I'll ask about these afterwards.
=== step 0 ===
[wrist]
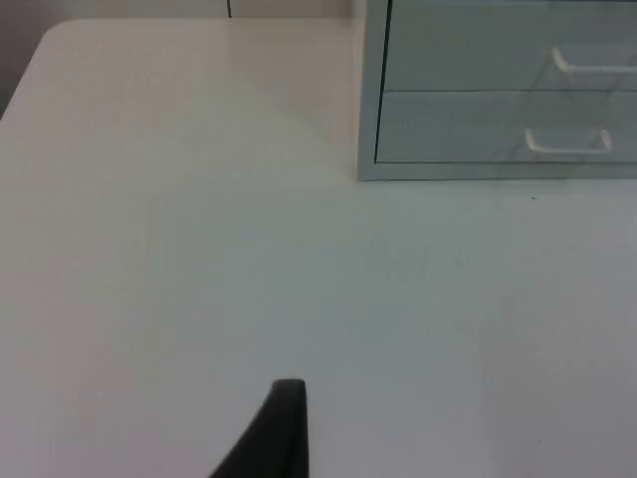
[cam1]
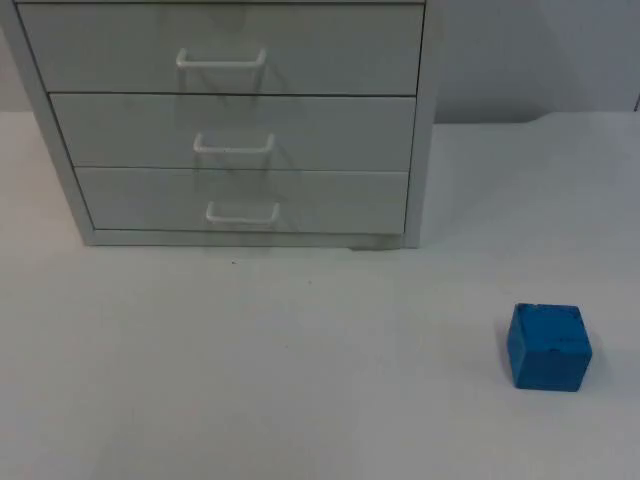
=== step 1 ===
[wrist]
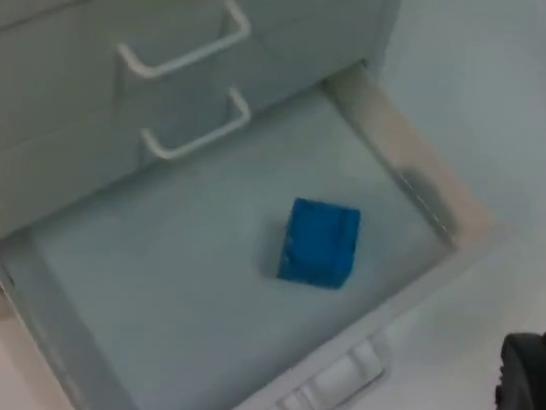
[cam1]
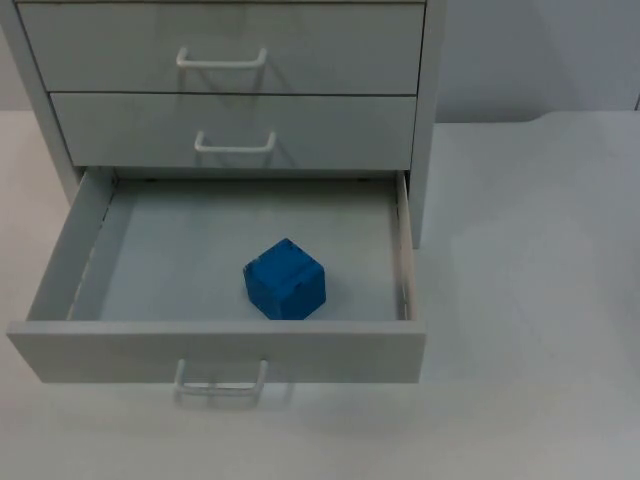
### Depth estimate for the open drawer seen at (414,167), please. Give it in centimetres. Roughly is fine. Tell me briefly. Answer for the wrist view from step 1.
Looks like 52 cm.

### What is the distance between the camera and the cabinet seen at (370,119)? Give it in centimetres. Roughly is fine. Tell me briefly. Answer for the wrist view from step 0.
50 cm or so.

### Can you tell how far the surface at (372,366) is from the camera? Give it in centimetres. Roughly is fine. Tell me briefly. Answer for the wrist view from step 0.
43 cm, roughly.

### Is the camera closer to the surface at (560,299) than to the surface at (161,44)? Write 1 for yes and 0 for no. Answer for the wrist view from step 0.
1

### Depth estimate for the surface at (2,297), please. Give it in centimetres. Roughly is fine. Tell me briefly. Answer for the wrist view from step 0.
Depth: 47 cm.

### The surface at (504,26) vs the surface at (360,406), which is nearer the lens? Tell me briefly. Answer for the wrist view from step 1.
The surface at (360,406) is the nearer one.

